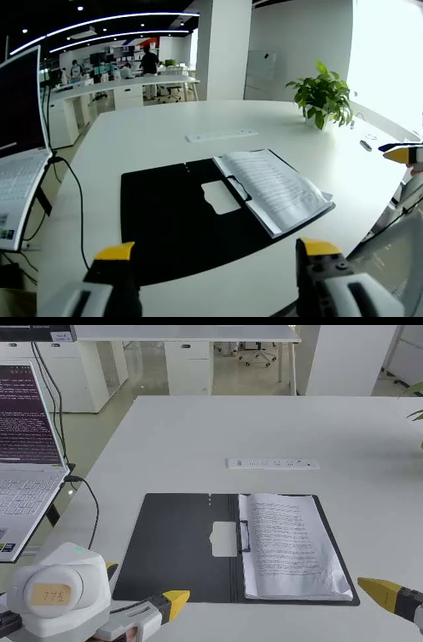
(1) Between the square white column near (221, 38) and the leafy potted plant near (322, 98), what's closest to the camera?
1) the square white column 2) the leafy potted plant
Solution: 2) the leafy potted plant
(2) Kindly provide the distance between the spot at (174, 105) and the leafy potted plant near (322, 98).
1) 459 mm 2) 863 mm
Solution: 2) 863 mm
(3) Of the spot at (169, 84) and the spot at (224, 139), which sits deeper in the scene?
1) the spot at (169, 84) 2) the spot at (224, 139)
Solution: 1) the spot at (169, 84)
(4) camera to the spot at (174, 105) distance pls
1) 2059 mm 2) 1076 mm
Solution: 2) 1076 mm
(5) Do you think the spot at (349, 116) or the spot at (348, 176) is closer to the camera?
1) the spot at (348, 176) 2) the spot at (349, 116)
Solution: 1) the spot at (348, 176)
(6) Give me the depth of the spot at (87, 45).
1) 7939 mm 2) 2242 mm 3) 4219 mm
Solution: 3) 4219 mm
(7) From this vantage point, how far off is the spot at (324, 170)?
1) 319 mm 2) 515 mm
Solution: 2) 515 mm
